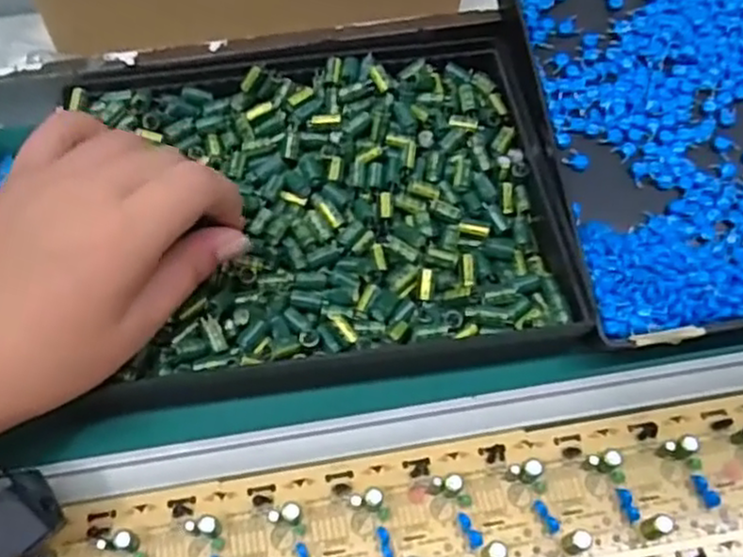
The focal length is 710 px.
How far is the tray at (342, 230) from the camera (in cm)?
33.5
